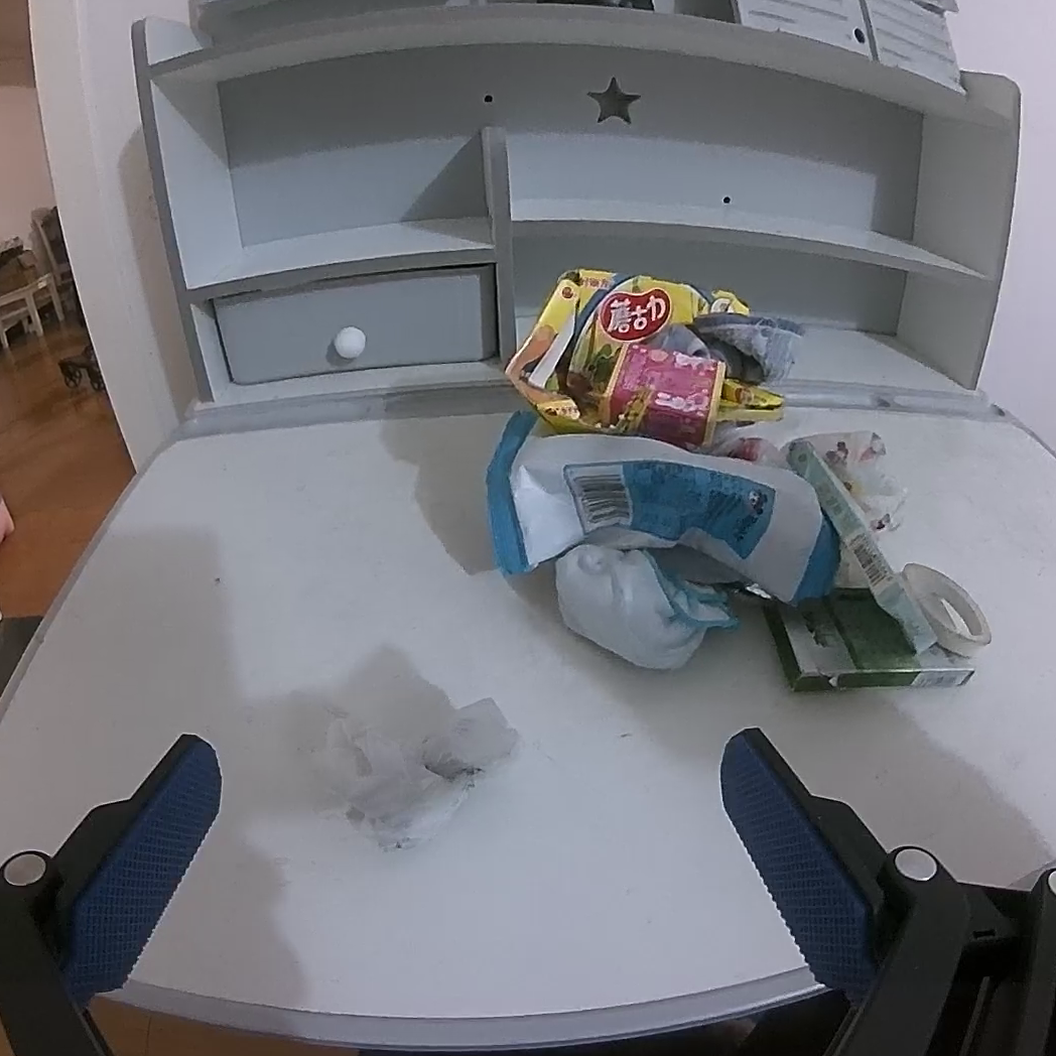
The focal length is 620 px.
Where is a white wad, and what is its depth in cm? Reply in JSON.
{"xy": [622, 605], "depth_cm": 22.4}
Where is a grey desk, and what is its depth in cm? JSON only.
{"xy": [300, 536], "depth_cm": 31.9}
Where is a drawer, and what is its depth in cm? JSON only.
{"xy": [355, 323], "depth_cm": 44.7}
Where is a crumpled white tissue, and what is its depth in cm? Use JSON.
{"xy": [406, 763], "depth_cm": 20.8}
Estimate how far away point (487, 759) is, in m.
0.19
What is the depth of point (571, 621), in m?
0.25
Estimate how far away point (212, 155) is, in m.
0.42
